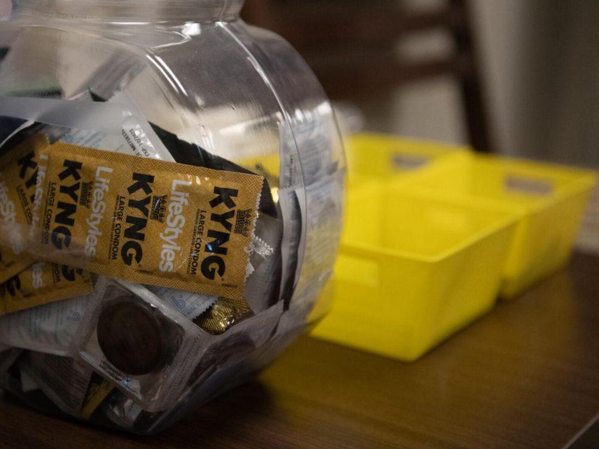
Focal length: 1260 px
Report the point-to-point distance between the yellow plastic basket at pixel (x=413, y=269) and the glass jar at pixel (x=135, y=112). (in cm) distance from the yellow plastic basket at pixel (x=413, y=269) to the glass jar at pixel (x=135, y=112) is roughly 20.7 cm
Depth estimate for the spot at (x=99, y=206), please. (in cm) The camera is separated from the spot at (x=99, y=206) by 61.1 cm.
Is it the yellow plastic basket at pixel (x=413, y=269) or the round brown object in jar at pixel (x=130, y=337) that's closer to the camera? Out of the yellow plastic basket at pixel (x=413, y=269) and the round brown object in jar at pixel (x=130, y=337), closest to the camera is the round brown object in jar.
